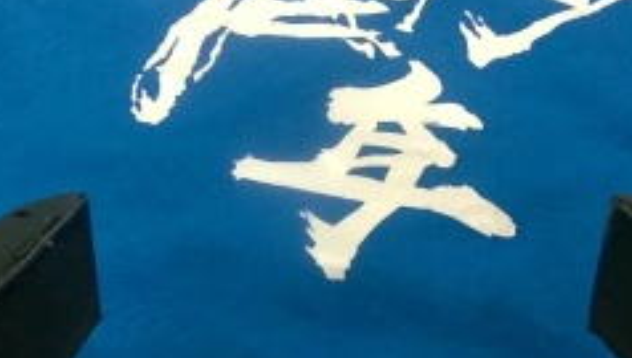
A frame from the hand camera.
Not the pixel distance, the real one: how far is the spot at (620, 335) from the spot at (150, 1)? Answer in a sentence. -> As the crow flies, the spot at (620, 335) to the spot at (150, 1) is 153mm.
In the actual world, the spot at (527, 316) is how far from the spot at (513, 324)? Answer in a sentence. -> The 3D distance between the spot at (527, 316) and the spot at (513, 324) comes to 3mm.
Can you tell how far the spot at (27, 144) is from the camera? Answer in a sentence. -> Along the camera's viewing axis, the spot at (27, 144) is 146mm out.
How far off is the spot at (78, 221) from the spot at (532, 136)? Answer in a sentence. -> From the spot at (532, 136) to the spot at (78, 221) it is 105mm.
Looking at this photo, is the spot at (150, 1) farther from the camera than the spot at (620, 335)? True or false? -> true
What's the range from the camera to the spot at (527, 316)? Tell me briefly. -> The depth at the spot at (527, 316) is 114mm.
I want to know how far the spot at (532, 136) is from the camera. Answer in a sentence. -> From the viewpoint of this photo, the spot at (532, 136) is 140mm away.
